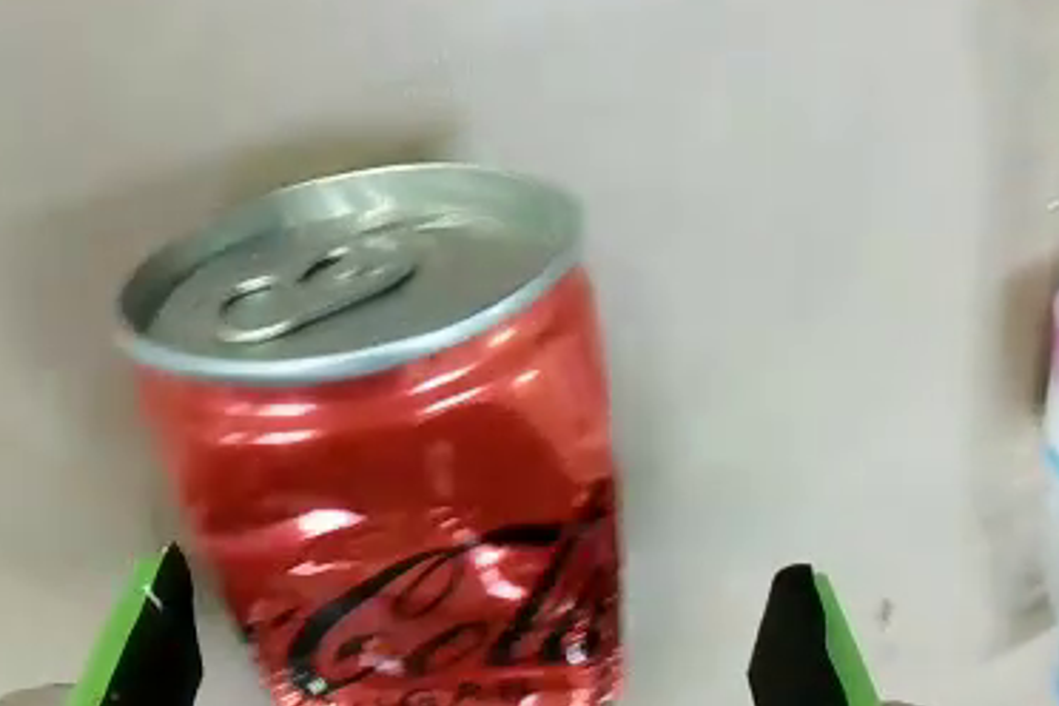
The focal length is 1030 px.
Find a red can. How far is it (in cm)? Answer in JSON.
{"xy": [365, 354], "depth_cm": 10.7}
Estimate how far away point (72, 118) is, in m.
0.13
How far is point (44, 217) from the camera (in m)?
0.13
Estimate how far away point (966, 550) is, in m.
0.20
